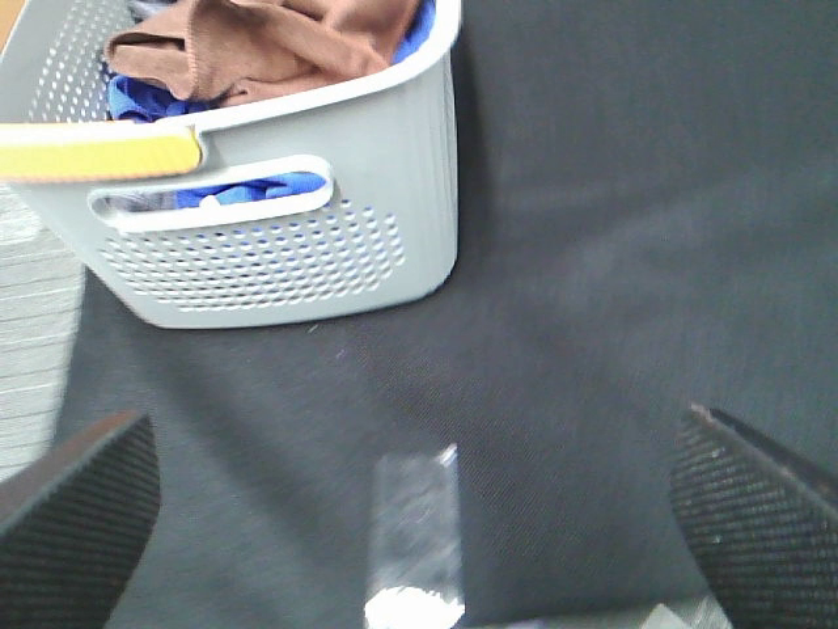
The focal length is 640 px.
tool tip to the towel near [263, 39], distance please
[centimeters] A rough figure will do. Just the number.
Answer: 38
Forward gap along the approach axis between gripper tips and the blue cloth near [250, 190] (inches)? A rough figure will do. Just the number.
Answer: 12
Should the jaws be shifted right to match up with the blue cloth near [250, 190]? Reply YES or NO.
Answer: NO.
